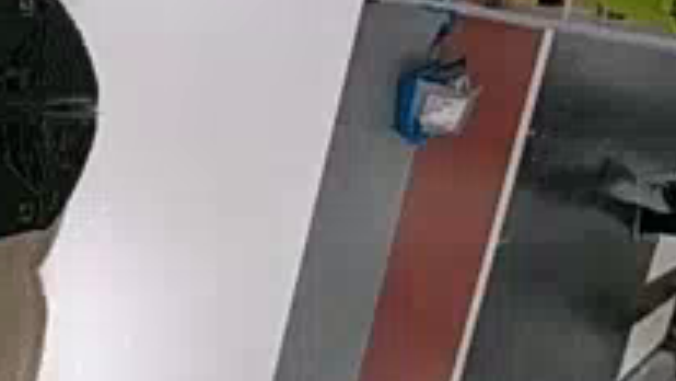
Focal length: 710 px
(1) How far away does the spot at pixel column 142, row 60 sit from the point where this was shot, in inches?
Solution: Its depth is about 17.9 inches.
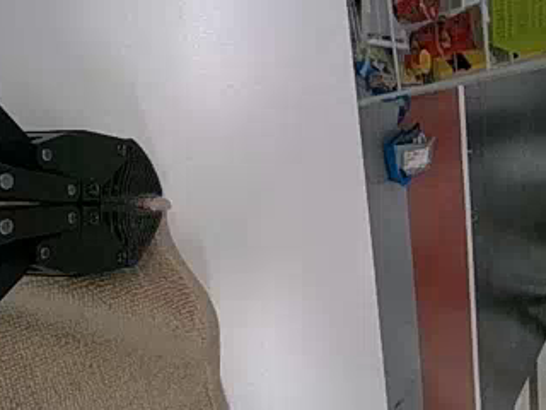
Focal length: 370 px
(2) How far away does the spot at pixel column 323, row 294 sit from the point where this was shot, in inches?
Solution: Its depth is about 12.0 inches.
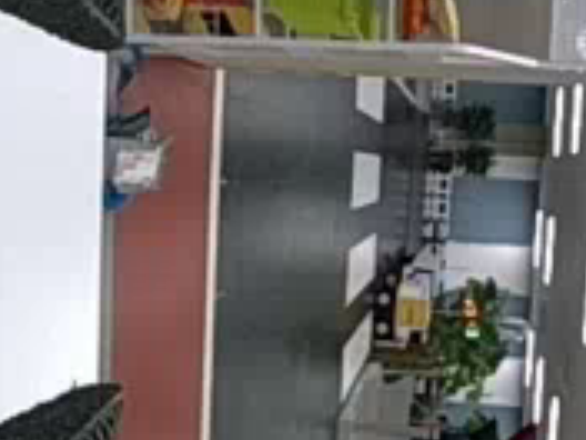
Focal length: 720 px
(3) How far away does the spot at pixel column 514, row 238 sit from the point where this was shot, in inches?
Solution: Its depth is about 415.8 inches.
